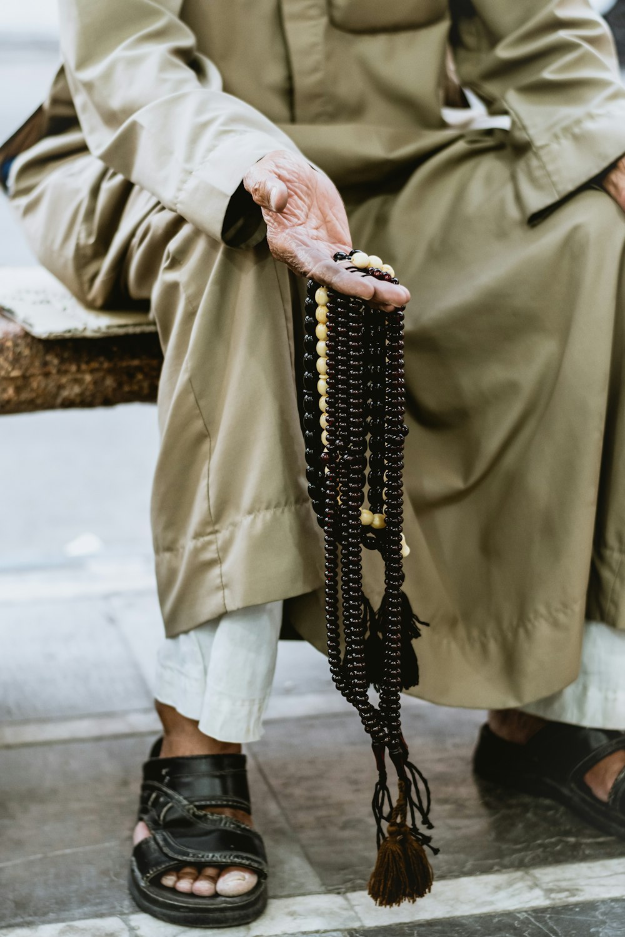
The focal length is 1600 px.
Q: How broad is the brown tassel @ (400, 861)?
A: 4 cm
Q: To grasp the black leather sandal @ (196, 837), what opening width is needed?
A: 10 cm
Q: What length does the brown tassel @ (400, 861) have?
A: 9 cm
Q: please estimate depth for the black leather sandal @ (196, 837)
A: 129 cm
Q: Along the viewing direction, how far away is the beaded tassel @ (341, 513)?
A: 117 cm
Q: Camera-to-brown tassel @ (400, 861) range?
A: 122 cm
